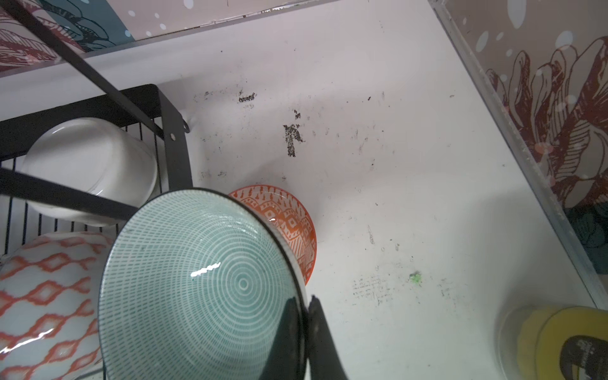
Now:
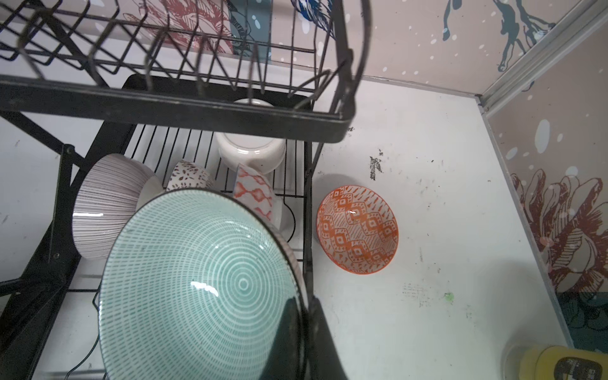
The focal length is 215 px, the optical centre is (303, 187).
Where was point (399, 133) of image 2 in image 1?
[319, 75]
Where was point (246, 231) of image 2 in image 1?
moved
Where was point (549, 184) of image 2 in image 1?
[536, 69]
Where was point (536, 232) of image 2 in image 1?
[529, 139]
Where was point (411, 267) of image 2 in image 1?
[359, 256]
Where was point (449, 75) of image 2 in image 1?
out of view
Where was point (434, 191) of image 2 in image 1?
[378, 140]
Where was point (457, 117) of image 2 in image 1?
[395, 21]
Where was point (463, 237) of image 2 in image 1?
[425, 188]
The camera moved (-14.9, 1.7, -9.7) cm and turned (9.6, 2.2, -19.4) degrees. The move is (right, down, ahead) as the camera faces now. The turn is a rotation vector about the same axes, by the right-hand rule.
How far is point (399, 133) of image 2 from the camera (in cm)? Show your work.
Same point in image 1: (319, 75)
Lens distortion: small, but non-square pixels can throw off triangulation
Depth by eye ≈ 45.0 cm
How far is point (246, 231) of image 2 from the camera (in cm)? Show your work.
Same point in image 1: it moved, so can't triangulate
Depth by eye ≈ 12.8 cm
